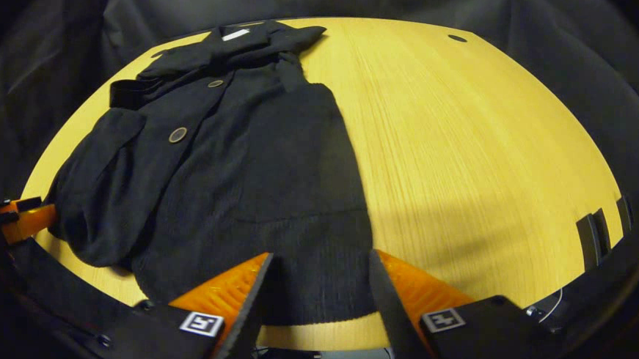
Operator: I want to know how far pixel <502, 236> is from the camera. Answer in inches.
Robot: 5.9 inches.
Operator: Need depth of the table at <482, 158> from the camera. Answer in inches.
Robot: 8.0 inches.
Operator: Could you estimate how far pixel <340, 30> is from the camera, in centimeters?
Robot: 47.5 centimeters.
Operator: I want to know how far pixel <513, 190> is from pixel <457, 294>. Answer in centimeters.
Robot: 16.3 centimeters.
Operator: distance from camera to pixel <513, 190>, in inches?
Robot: 6.9 inches.
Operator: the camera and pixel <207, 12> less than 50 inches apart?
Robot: Yes.
